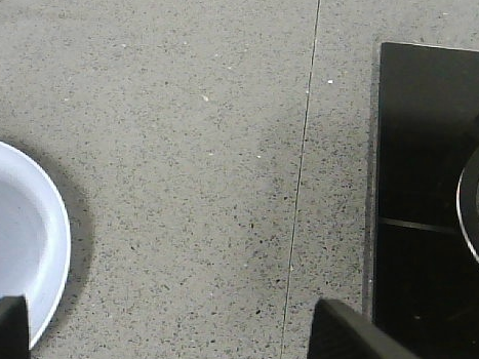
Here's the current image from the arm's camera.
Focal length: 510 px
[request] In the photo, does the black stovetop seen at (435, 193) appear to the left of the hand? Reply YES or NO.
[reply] NO
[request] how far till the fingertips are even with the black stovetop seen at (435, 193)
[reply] Approx. 27.9cm
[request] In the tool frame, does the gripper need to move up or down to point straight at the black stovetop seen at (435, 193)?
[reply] Down
